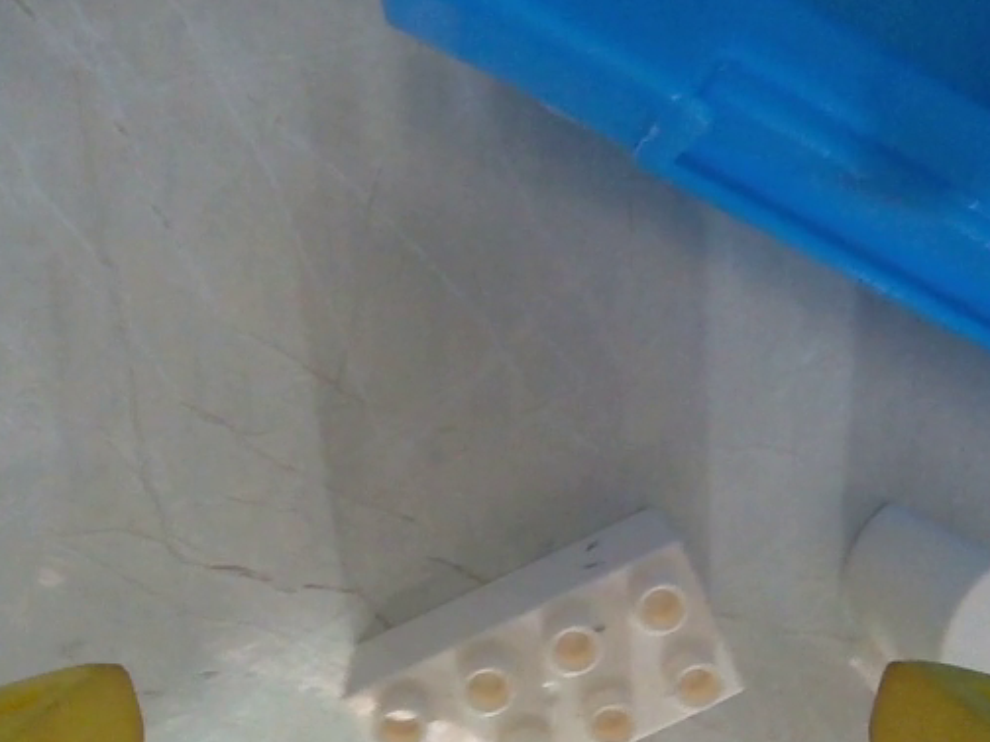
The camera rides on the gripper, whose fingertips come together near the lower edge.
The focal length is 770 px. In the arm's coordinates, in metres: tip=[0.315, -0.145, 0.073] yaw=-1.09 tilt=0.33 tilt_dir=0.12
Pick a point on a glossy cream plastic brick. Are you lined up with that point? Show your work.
Glossy cream plastic brick: pixel (537, 676)
Going straight down, the gripper lands at: (467, 557)
Error right in the image ≈ 0.010 m
Error up in the image ≈ -0.015 m
Image right, in the arm's axes = (cos(yaw), sin(yaw)) = (cos(-1.09), sin(-1.09)) = (0.462, -0.887)
Image up, in the arm's axes = (-sin(yaw), cos(yaw)) = (0.887, 0.462)
Move = error right * image right + error up * image up = 0.010 * (0.462, -0.887) + (-0.015) * (0.887, 0.462) = (-0.009, -0.016) m
New position = tip + move = (0.315, -0.145) + (-0.009, -0.016) = (0.306, -0.161) m
Distance to move = sqrt((-0.009)^2 + (-0.016)^2) = 0.018 m
Lined up (within 0.02 m)? 0.018 < 0.02, so yes
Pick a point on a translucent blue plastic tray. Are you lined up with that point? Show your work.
Translucent blue plastic tray: pixel (912, 106)
Going straight down, the gripper lands at: (467, 557)
Error right in the image ≈ 0.046 m
Error up in the image ≈ 0.069 m
Image right, in the arm's axes = (cos(yaw), sin(yaw)) = (cos(-1.09), sin(-1.09)) = (0.462, -0.887)
Image up, in the arm's axes = (-sin(yaw), cos(yaw)) = (0.887, 0.462)
Move = error right * image right + error up * image up = 0.046 * (0.462, -0.887) + 0.069 * (0.887, 0.462) = (0.082, -0.009) m
New position = tip + move = (0.315, -0.145) + (0.082, -0.009) = (0.397, -0.154) m
Distance to move = sqrt(0.082^2 + (-0.009)^2) = 0.082 m
Lined up (within 0.02 m)? 0.082 >= 0.02, so no
